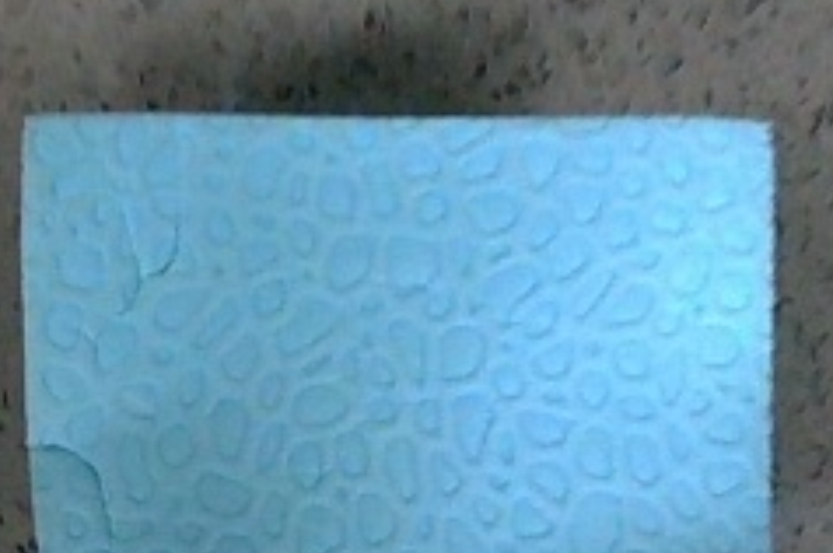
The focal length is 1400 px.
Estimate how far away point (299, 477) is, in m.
0.106
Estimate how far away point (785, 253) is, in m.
0.172
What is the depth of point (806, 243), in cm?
17.2
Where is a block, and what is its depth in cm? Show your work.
Position in the image: (397, 400)
Opposite edges: (33, 488), (768, 488)
Span in pixels = 768 − 33 = 735 px
True span ≈ 5.7 cm
Depth = focal length × true span / span in pixels = 1400 × 5.7 / 735 = 10.9 cm
